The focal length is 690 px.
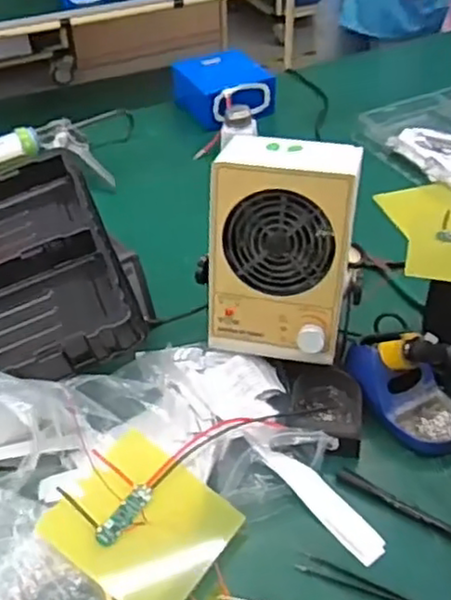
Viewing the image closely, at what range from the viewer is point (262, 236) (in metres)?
0.694

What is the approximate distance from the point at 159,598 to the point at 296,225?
1.197ft

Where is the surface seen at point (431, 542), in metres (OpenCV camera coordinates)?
(0.187, 0.221, 0.613)

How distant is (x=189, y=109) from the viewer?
1257mm

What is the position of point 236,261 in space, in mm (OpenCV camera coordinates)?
(11, -37, 709)

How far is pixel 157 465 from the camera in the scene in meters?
0.629

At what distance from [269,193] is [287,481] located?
0.912ft

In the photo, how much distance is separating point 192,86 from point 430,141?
41.5cm

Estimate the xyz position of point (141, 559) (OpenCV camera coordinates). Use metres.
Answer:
(-0.073, 0.228, 0.588)

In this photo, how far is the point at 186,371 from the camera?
0.766 metres

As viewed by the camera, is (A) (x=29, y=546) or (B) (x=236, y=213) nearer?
(A) (x=29, y=546)

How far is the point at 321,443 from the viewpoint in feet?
2.226

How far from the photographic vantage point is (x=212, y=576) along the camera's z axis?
0.587 metres

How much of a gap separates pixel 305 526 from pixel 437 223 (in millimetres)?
388

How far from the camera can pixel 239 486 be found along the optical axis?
2.163 feet

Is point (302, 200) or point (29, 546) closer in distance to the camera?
point (29, 546)

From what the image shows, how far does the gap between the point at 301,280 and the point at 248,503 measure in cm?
22.7

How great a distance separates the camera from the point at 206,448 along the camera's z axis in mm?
677

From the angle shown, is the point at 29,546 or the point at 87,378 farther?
the point at 87,378

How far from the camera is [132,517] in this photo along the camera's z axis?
0.605m

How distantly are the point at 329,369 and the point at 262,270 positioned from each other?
14.2 centimetres
